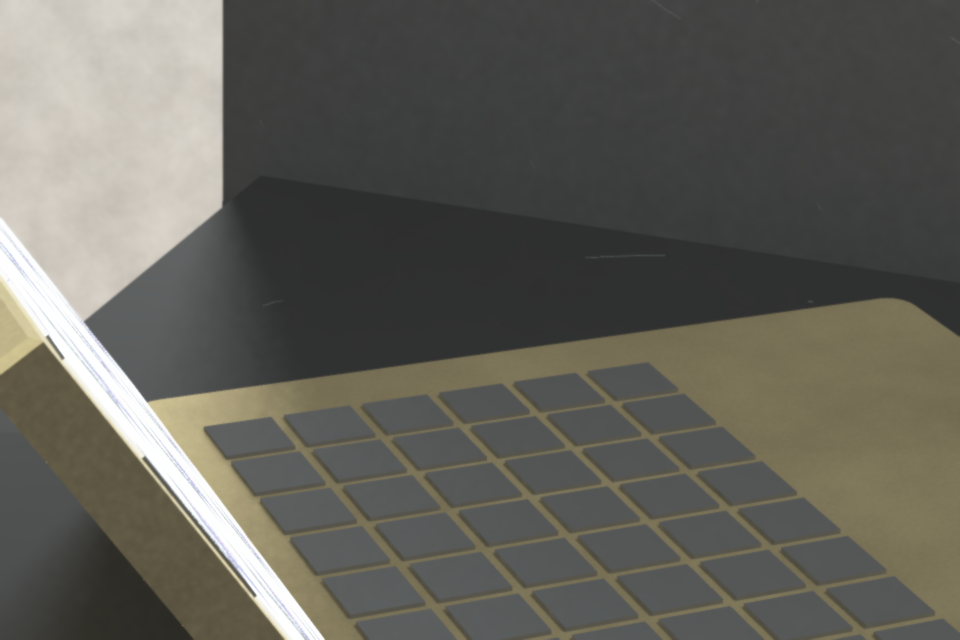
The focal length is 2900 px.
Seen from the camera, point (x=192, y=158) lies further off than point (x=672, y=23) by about 188.2 centimetres.
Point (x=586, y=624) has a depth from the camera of 57.3 centimetres.
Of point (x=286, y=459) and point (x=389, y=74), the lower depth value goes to point (x=286, y=459).
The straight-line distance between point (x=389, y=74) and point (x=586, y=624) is 27.6 centimetres.
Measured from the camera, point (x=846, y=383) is 68.7 centimetres away.
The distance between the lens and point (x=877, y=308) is 73.0 centimetres.
